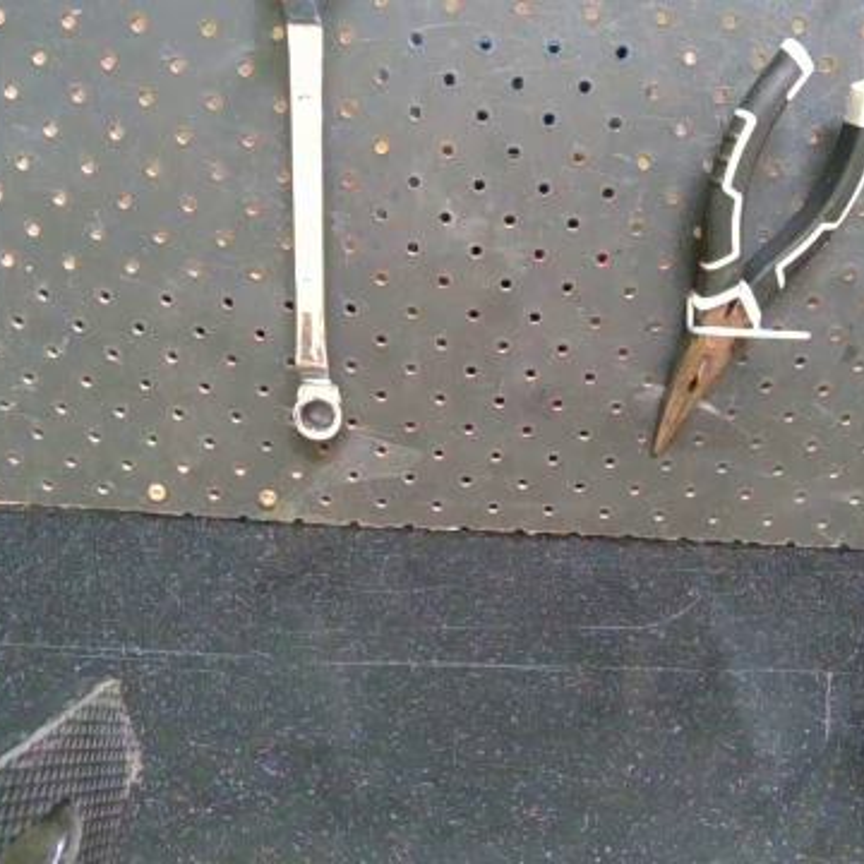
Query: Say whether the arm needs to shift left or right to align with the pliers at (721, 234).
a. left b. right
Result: b
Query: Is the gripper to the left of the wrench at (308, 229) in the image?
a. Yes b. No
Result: b
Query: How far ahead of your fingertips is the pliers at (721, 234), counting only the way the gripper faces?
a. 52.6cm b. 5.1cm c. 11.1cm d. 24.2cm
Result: d
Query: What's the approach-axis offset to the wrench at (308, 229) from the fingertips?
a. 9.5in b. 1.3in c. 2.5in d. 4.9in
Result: a
